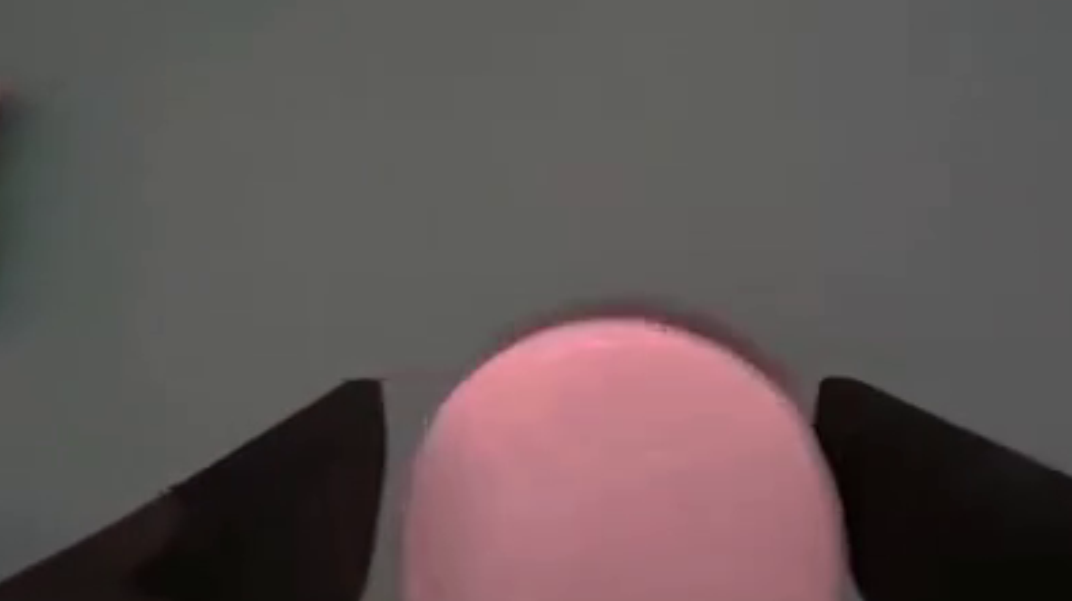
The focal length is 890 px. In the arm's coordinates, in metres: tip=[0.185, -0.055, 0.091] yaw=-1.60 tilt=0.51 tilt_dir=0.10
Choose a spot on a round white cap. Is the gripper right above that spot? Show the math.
Round white cap: pixel (627, 528)
Going straight down, the gripper lands at: (603, 423)
Offset right in the picture: about 0.002 m
Offset up in the picture: about -0.012 m
Picture right, in the arm's axes = (cos(yaw), sin(yaw)) = (cos(-1.60), sin(-1.60)) = (-0.029, -1.000)
Picture up, in the arm's axes = (-sin(yaw), cos(yaw)) = (1.000, -0.029)
Move = offset right * picture right + offset up * picture up = 0.002 * (-0.029, -1.000) + (-0.012) * (1.000, -0.029) = (-0.012, -0.002) m
New position = tip + move = (0.185, -0.055) + (-0.012, -0.002) = (0.173, -0.057) m
Length of the move = sqrt((-0.012)^2 + (-0.002)^2) = 0.012 m
Lined up (within 0.02 m)? 0.012 < 0.02, so yes
